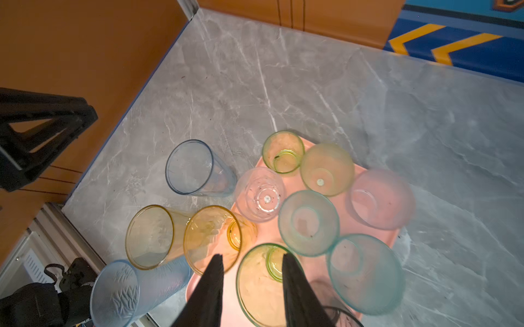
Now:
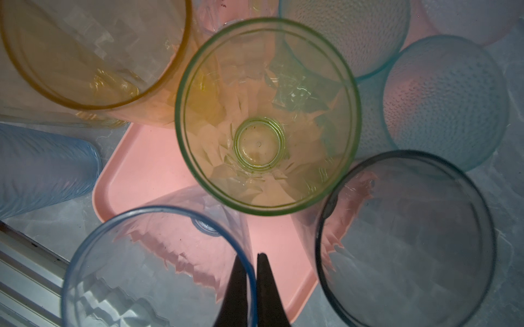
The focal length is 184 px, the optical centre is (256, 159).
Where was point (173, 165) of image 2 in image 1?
[229, 272]
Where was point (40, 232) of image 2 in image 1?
[155, 312]
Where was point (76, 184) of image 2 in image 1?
[179, 284]
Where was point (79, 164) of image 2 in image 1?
[182, 272]
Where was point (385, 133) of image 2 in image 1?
[334, 286]
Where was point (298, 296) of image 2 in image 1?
out of view
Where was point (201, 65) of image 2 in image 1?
[245, 261]
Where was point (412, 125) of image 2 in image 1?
[348, 282]
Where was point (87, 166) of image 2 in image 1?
[185, 272]
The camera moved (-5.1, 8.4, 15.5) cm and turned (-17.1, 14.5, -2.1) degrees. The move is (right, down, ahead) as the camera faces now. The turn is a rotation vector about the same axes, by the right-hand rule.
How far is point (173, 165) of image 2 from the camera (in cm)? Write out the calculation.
Match in image 1: (229, 272)
Lens distortion: small, but non-square pixels can throw off triangulation
Depth by eye ≈ 22.0 cm
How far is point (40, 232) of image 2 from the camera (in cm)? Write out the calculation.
Match in image 1: (155, 312)
Lens distortion: small, but non-square pixels can throw off triangulation
Depth by eye ≈ 21.9 cm
